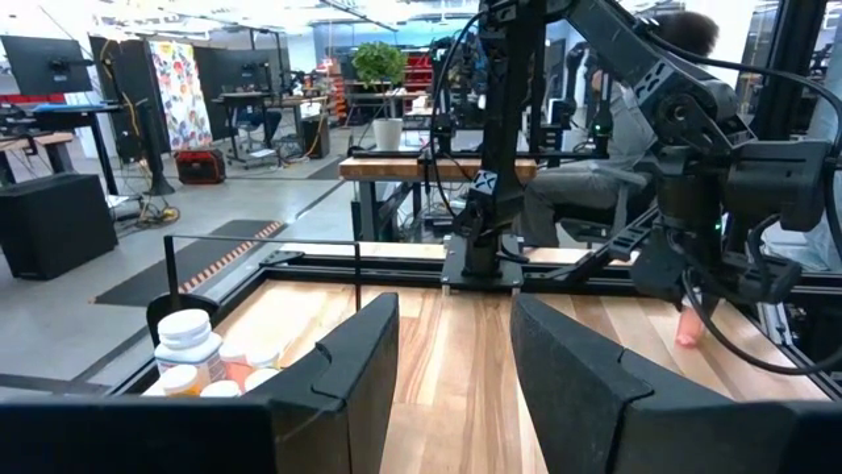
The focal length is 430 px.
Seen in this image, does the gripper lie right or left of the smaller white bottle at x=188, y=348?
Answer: right
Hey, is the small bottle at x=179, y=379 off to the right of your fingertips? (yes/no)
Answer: no
